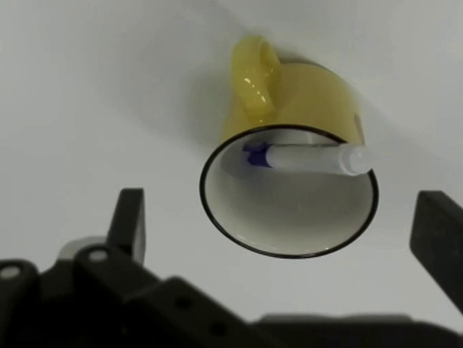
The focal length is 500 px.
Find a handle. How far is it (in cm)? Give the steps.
Pixel: (253, 78)
Edges: (252, 120), (258, 35)
Size in the image = sqrt((258 - 252)**2 + (120 - 35)**2) = 85 px
True size ~ 4.7 cm
Depth = focal length * true size / size in the image = 500 * 4.7 / 85 = 27.6 cm
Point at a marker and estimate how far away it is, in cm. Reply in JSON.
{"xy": [308, 160], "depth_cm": 26.1}
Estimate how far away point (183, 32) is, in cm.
32.2
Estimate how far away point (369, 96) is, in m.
0.322
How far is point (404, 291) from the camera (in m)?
0.422
